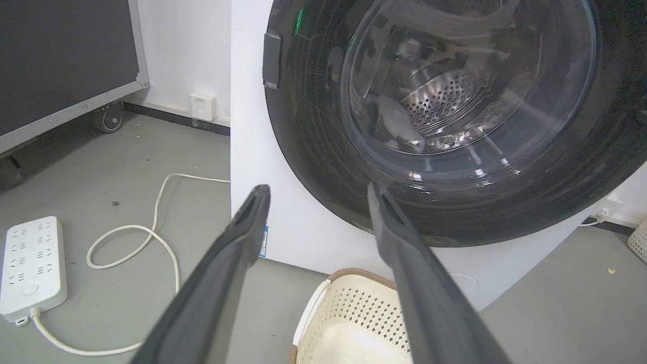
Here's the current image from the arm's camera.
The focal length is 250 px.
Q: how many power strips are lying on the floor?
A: just one
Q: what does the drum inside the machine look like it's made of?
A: It looks like shiny perforated metal, probably stainless steel.
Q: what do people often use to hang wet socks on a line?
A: clothes pegs
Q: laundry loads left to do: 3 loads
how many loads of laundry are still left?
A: 3 loads
Q: i need the depth for the point at (358, 146)
A: around 389 millimeters
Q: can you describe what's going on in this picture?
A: Two dark gripper fingers reach toward a white front-loading washing machine with a big round dark-rimmed door. A cream basket sits on the grey floor below it, and a white power strip with a long cable lies off to the left. A dark panel on wheels stands against the wall at the upper left.
